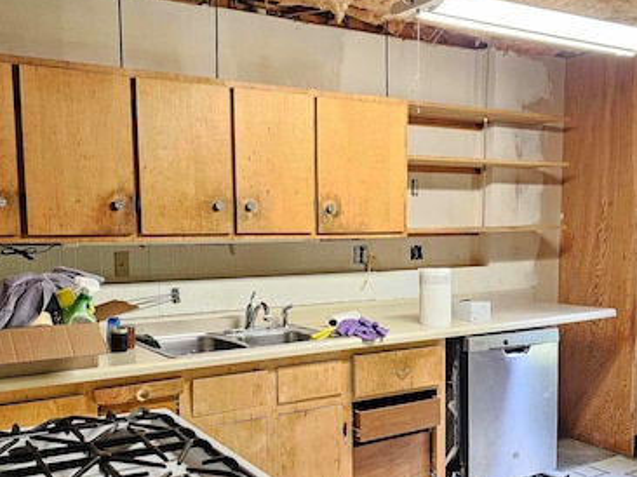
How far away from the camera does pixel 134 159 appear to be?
3070mm

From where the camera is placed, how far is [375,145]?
3652 millimetres

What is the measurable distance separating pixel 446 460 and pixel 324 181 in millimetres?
1509

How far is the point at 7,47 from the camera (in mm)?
3133

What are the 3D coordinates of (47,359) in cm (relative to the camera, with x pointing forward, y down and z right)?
(239, 40, -89)

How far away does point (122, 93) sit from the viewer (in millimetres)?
3036

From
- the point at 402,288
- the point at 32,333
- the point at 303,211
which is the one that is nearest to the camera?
the point at 32,333

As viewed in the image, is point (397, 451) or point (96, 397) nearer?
point (96, 397)

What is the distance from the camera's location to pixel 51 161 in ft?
9.52

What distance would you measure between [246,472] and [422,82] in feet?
10.7

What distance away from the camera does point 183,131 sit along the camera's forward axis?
125 inches

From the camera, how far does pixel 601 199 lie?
4.37 meters

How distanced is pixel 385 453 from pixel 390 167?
56.4 inches

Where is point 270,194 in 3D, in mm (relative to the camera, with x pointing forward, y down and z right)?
(3368, -202, -218)

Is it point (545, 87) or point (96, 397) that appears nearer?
point (96, 397)

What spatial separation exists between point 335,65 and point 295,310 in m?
1.33

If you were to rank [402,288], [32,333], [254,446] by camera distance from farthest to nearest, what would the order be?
[402,288]
[254,446]
[32,333]

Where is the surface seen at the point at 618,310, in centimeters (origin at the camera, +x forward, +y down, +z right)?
(423, 44, 183)

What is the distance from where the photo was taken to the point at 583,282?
4.48 meters

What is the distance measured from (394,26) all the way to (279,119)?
107cm

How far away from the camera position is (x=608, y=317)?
13.7 ft

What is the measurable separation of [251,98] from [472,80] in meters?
1.67

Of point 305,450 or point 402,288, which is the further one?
point 402,288
